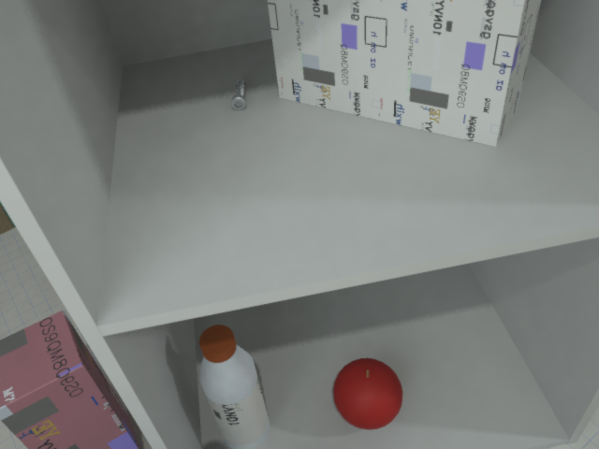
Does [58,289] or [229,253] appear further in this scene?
[229,253]

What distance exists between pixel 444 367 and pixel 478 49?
37.5 centimetres

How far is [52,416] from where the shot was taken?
1.479ft

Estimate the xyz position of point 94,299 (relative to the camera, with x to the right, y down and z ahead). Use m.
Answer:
(-0.117, 0.043, 0.307)

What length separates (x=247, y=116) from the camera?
0.446 metres

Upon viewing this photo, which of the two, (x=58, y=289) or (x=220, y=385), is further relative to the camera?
(x=220, y=385)

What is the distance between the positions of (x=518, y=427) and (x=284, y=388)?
239 mm

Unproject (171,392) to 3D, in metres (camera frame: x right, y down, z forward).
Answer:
(-0.110, 0.145, 0.468)

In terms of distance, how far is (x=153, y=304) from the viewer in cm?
31.2

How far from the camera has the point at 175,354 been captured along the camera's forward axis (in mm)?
517

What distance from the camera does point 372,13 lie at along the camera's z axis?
1.210 ft

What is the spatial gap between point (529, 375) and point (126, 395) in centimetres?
43.2

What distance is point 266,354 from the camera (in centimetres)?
63.7

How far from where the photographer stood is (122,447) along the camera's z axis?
20.77 inches

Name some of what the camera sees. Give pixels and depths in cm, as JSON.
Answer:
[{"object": "box", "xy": [54, 390], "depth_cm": 43.5}, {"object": "bottle", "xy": [232, 389], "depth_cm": 47.8}, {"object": "bolt", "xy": [239, 97], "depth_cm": 44.5}]

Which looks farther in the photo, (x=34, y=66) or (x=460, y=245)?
(x=460, y=245)

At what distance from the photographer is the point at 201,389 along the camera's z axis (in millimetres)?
611

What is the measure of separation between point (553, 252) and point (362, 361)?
0.675ft
